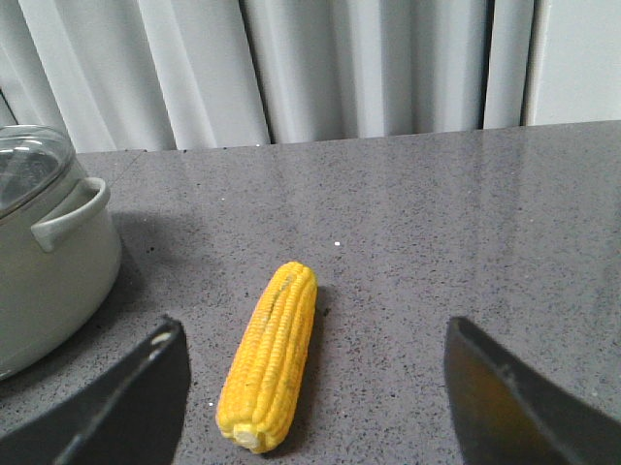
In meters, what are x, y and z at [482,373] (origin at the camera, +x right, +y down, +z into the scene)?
(0.032, 0.029, 0.092)

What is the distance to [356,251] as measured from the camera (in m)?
0.47

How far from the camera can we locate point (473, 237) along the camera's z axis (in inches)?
18.32

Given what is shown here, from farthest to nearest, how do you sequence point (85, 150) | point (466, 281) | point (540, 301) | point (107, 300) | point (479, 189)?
point (85, 150) > point (479, 189) > point (107, 300) > point (466, 281) > point (540, 301)

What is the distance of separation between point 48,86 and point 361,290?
0.61 m

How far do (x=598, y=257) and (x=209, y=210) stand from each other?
411 millimetres

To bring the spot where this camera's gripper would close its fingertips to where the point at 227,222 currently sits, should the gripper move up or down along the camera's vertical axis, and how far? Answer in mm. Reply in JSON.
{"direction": "up", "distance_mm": 32}

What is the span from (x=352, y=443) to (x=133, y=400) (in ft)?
0.84

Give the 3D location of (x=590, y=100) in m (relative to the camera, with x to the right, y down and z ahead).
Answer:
(0.359, -0.159, 0.623)

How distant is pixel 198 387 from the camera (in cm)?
36.3

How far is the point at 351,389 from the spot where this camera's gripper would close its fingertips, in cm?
24.4

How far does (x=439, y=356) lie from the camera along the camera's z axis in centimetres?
35.7

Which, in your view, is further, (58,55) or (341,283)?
(58,55)

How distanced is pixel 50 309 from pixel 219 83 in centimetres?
39.8

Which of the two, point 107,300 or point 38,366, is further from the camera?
point 107,300

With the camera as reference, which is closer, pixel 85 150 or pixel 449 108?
pixel 449 108

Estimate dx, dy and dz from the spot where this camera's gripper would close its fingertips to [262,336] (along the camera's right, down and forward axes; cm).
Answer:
(-3.7, 4.8, 21.3)

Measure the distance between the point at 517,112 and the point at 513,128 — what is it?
0.03 metres

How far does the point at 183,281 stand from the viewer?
1.548 feet

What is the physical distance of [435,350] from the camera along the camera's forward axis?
1.188 feet

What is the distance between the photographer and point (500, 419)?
0.09m

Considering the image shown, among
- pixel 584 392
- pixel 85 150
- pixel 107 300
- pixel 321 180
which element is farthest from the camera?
pixel 85 150

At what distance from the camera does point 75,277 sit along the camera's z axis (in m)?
0.39

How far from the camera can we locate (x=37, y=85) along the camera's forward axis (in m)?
0.73

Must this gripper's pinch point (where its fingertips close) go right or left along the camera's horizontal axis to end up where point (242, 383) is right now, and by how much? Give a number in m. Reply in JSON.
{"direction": "left", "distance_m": 0.046}

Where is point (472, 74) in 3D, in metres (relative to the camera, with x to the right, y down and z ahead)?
(0.212, -0.199, 0.641)

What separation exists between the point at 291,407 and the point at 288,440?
29 millimetres
